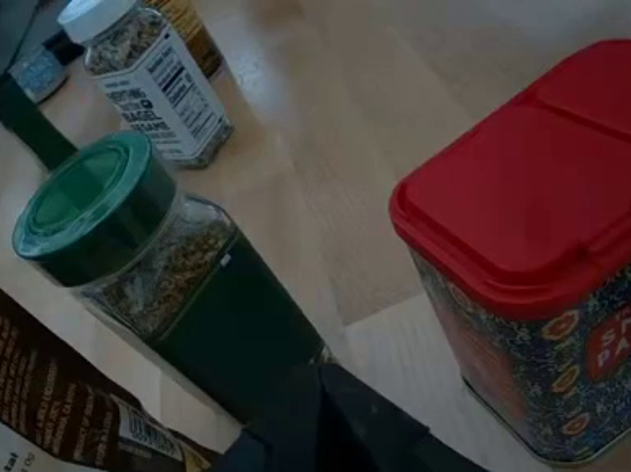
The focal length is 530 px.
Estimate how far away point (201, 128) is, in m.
0.323
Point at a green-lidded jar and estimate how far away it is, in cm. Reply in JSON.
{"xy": [134, 242], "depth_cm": 12.8}
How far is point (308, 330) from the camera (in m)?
0.189
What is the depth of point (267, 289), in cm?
16.5
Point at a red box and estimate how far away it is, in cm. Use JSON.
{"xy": [584, 218], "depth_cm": 9.2}
